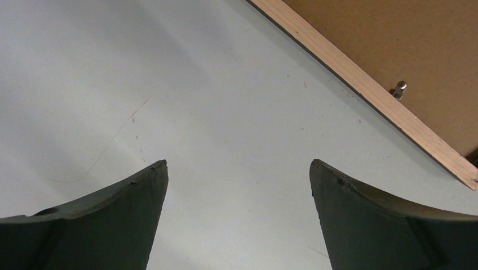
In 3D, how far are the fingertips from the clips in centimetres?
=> 16.1 cm
